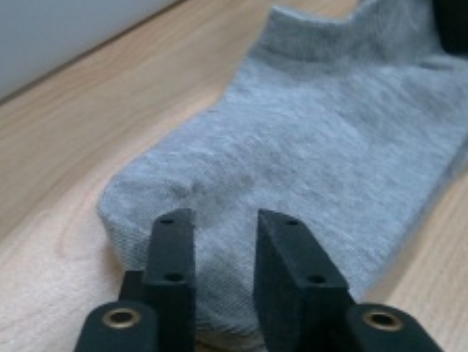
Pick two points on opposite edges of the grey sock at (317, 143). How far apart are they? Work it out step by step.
Actual span ≈ 8.0 cm
Endpoints: (239, 68), (411, 232)
Span in the image = √((411 − 239)² + (232 − 68)²) = 238 px
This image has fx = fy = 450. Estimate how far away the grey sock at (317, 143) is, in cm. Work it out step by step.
Depth = focal length × actual span ÷ span in the image = 450 × 8.0 ÷ 238 = 15.1 cm
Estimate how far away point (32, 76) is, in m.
0.15
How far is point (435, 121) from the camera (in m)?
0.16
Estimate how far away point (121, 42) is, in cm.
18.0
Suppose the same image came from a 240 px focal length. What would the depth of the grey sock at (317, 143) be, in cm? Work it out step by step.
Depth = focal length × actual span ÷ span in the image = 240 × 8.0 ÷ 238 = 8.1 cm
